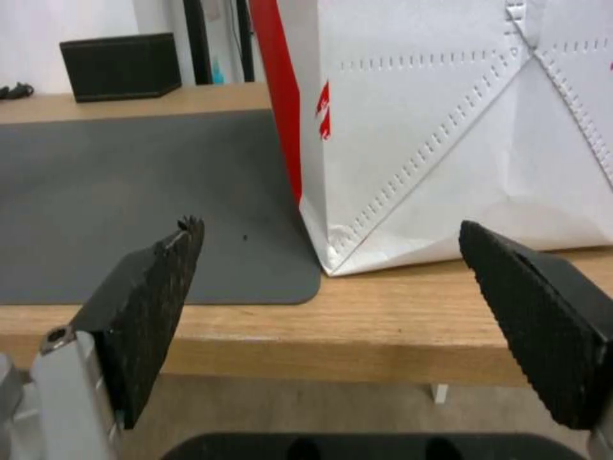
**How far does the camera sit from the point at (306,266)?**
The range from the camera to the point at (306,266) is 8.9 inches.

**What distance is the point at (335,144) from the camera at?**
From where the picture was taken, the point at (335,144) is about 7.5 inches away.

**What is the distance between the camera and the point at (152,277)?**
The z-distance from the camera to the point at (152,277) is 3.5 inches.

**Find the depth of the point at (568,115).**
From the lens, the point at (568,115) is about 7.0 inches away.

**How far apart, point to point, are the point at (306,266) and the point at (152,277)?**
The distance separating the point at (306,266) and the point at (152,277) is roughly 5.6 inches.

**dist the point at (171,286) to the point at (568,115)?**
The estimated distance from the point at (568,115) to the point at (171,286) is 8.6 inches.

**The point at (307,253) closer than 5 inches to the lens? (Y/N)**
N

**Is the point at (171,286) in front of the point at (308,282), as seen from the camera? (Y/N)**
Y

